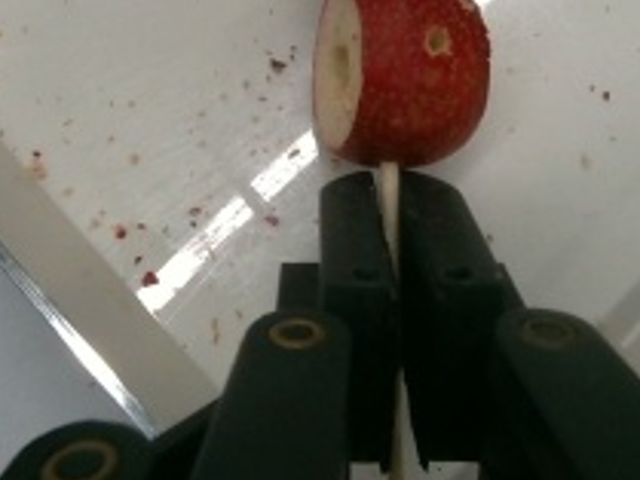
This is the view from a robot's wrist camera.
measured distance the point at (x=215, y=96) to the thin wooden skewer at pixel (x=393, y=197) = 43 millimeters
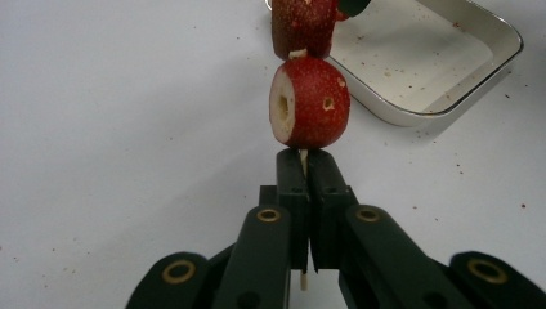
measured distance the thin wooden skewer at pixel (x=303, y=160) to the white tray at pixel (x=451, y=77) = 163 millimeters
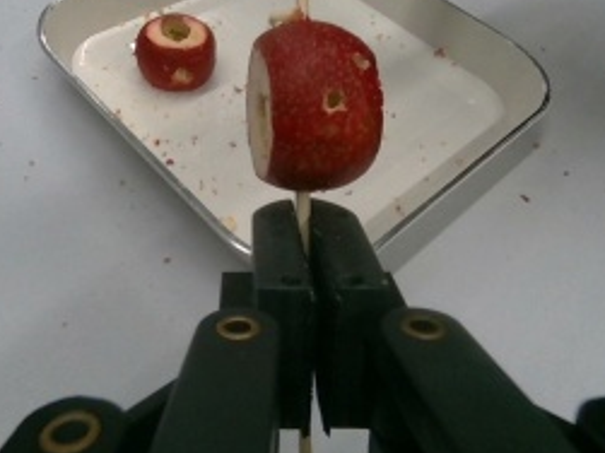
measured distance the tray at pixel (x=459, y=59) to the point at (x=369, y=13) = 46 millimeters
